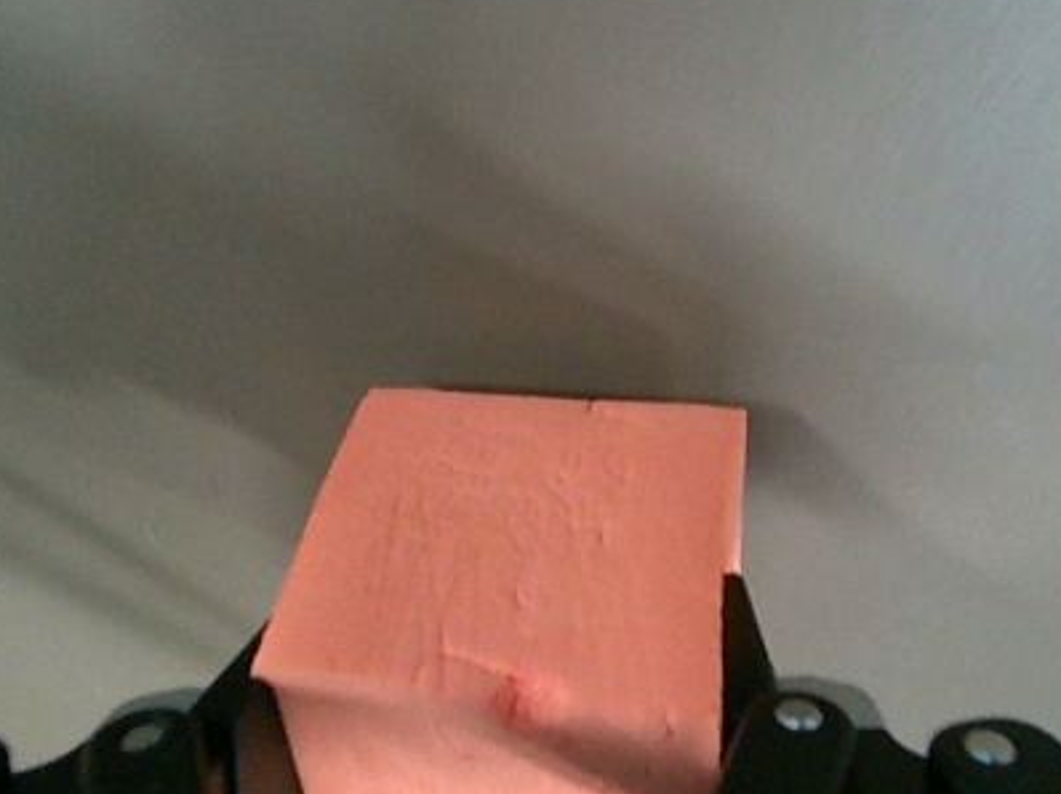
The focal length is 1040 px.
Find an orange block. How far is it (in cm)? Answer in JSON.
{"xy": [489, 659], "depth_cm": 13.1}
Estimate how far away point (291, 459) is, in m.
0.204
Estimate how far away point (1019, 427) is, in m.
0.175
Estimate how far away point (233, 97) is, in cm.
17.3
